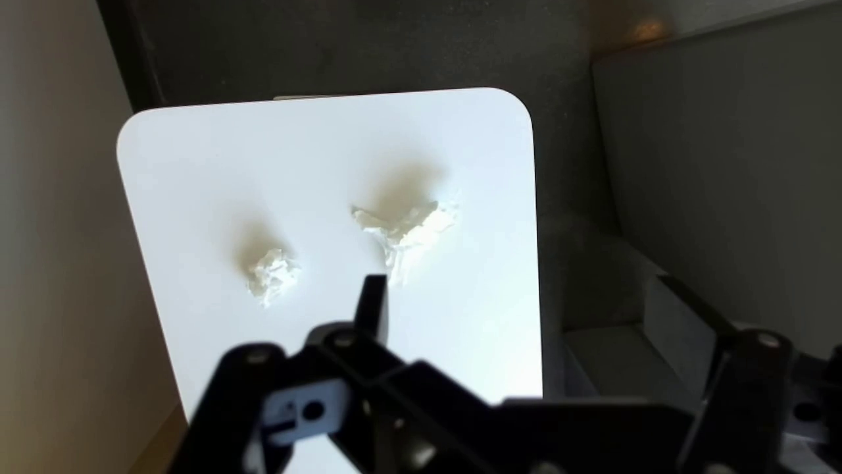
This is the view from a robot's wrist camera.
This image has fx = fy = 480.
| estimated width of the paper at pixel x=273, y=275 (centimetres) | 4.7 |
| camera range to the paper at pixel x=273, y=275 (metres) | 0.419 |
